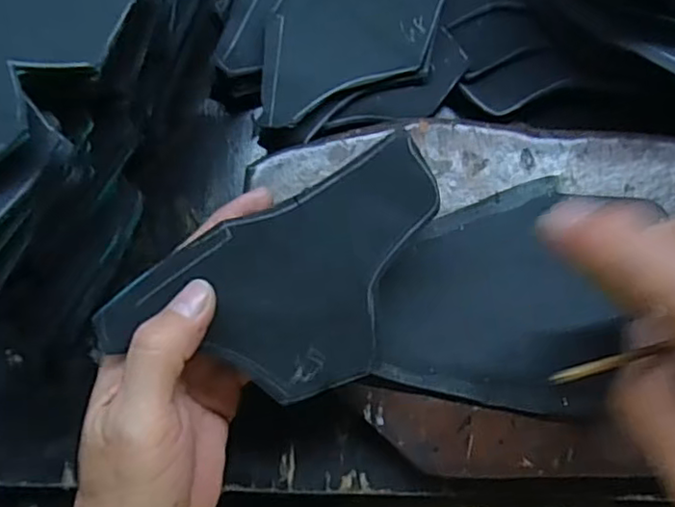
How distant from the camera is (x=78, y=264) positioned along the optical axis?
303 mm

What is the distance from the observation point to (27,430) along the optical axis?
310mm

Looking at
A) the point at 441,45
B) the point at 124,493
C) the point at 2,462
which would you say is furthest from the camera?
the point at 441,45

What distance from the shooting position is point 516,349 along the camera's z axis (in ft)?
1.009

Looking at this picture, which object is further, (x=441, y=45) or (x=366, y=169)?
(x=441, y=45)

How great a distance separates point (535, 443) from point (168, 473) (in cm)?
17.0

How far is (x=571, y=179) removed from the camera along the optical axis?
0.329m

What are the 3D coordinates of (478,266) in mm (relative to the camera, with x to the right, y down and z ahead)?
(70, 6, 316)

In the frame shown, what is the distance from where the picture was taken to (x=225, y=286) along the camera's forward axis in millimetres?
257

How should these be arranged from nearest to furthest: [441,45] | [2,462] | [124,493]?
1. [124,493]
2. [2,462]
3. [441,45]

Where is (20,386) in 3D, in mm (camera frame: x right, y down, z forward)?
(-153, 64, 311)

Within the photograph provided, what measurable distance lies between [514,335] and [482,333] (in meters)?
0.015

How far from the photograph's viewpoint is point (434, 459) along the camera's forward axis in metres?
0.297

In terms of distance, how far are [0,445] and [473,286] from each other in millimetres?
241

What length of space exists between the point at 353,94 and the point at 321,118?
0.021 m

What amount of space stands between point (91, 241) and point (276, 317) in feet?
0.342

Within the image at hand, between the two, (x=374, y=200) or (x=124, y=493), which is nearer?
(x=124, y=493)

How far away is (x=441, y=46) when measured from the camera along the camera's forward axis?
33.8 cm

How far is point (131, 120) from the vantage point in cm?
29.7

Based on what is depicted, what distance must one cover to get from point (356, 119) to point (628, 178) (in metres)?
0.146

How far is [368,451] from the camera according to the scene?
314 millimetres

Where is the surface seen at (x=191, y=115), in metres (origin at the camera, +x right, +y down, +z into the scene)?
(-0.078, -0.073, 0.341)

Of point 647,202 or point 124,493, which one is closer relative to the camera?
point 124,493
